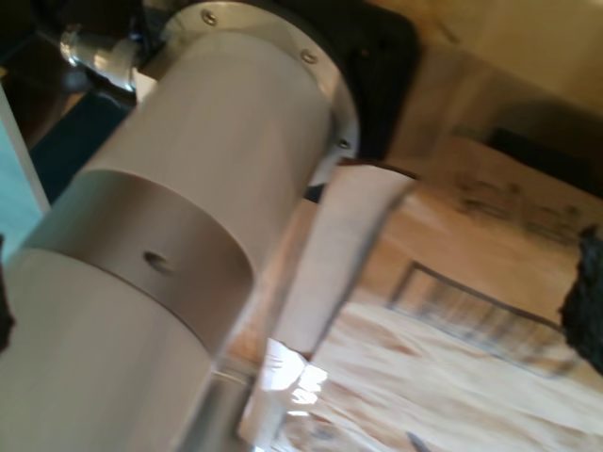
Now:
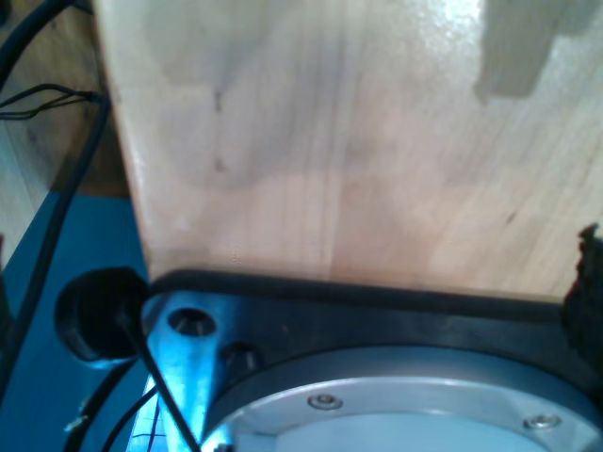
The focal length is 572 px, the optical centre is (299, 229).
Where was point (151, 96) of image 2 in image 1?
out of view
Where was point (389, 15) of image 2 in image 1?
out of view
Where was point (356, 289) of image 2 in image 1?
out of view
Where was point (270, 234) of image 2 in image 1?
out of view
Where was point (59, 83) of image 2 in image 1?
out of view
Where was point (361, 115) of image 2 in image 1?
out of view
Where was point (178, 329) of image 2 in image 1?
out of view
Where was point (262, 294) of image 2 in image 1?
out of view
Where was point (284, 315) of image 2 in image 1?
out of view
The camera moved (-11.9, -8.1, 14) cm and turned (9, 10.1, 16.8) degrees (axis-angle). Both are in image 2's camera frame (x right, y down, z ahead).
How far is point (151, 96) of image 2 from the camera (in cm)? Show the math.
Same point in image 1: out of view, so can't triangulate
Depth by eye ≈ 10.1 cm
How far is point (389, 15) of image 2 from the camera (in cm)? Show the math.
Same point in image 1: out of view, so can't triangulate
Depth by eye ≈ 8.9 cm
